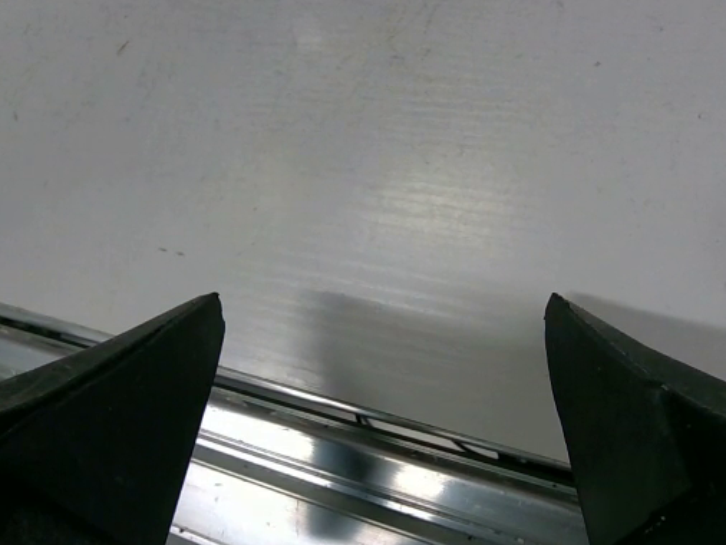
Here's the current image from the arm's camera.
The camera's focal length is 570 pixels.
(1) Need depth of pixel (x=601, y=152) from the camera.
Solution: 6 inches
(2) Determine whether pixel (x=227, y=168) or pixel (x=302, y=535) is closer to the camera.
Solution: Pixel (x=302, y=535)
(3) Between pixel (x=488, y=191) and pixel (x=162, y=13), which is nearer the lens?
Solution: Pixel (x=488, y=191)
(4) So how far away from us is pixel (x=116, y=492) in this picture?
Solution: 4 inches
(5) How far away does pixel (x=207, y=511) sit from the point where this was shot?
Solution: 7 inches
